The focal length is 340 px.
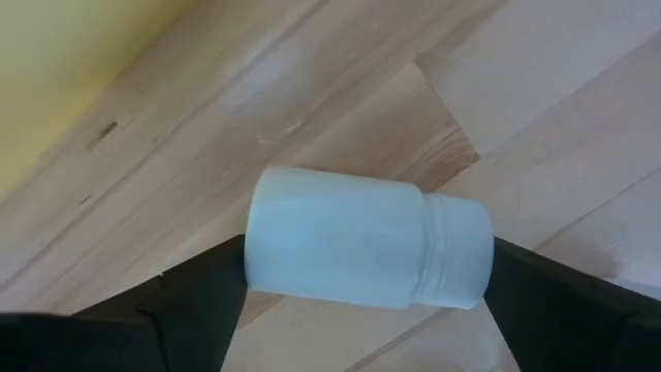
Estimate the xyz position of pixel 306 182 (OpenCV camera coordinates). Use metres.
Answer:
(-0.008, -0.002, 0.100)

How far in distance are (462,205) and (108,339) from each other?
9.2 centimetres

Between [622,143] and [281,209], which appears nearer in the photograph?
[281,209]

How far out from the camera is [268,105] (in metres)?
0.12

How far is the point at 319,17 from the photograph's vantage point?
4.50 inches

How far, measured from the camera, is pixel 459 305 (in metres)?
0.10

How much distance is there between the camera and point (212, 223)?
133 millimetres

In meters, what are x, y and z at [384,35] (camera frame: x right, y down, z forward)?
(0.018, -0.053, 0.115)

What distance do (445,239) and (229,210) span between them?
81mm

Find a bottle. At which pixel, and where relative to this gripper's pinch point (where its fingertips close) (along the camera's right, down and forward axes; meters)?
(367, 253), offset (-0.001, 0.000, -0.016)

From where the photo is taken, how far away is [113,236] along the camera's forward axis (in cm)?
13.5

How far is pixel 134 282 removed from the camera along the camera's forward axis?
0.14 meters

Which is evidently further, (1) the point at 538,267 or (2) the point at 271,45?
(2) the point at 271,45

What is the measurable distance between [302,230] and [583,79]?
0.11 m

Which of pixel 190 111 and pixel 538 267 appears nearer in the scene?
pixel 538 267

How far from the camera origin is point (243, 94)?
0.12 meters

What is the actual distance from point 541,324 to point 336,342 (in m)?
0.09

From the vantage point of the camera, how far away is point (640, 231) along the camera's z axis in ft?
0.43
